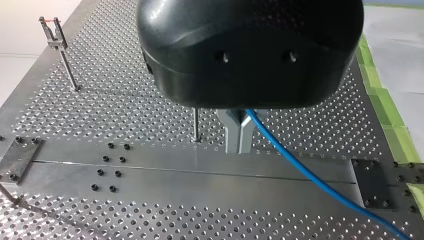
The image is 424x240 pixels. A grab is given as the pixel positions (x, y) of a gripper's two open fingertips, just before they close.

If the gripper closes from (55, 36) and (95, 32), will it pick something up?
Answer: No

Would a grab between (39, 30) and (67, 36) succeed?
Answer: Yes

